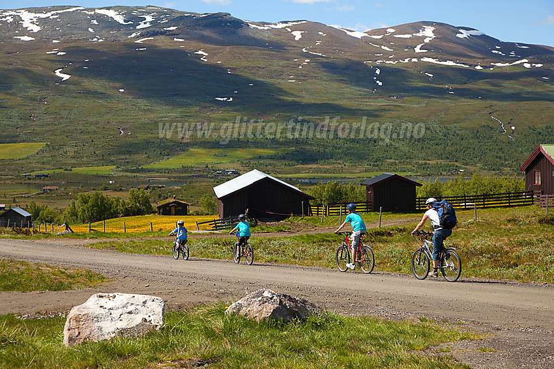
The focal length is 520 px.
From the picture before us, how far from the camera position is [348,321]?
33.4 feet

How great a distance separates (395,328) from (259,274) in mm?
9528

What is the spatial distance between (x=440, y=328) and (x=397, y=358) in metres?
2.45

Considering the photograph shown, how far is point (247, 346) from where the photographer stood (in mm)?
8297

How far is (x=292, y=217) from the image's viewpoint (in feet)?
180

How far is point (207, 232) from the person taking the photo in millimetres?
46125

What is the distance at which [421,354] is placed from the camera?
26.1ft

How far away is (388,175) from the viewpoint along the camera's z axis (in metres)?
59.2

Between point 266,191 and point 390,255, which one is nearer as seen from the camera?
point 390,255

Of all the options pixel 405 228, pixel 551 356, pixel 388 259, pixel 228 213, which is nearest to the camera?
pixel 551 356

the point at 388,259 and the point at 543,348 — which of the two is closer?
the point at 543,348

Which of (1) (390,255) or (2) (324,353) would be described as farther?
(1) (390,255)

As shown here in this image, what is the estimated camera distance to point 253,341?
8.51 meters

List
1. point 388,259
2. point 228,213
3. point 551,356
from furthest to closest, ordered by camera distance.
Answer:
point 228,213
point 388,259
point 551,356

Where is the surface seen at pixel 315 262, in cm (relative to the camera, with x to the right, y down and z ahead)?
(166, 341, 2277)

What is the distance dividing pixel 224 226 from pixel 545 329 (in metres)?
43.1

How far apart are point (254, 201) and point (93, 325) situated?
49708mm

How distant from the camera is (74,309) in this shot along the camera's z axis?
29.4ft

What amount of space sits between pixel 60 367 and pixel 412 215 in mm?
47817

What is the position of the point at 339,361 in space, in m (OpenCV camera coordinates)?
(0.91, 2.57, 7.57)

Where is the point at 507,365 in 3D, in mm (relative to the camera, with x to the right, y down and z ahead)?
(3240, 2548, 7352)

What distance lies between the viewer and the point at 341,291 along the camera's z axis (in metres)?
14.7

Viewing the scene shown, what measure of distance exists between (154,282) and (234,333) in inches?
358
